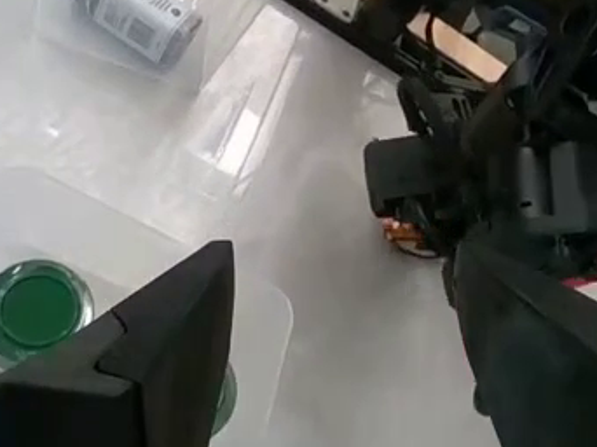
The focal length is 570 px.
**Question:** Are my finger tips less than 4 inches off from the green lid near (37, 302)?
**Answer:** No.

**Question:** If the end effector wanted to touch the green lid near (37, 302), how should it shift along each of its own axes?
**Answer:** 4.7 inches to the left, 3.0 inches down, 4.1 inches forward.

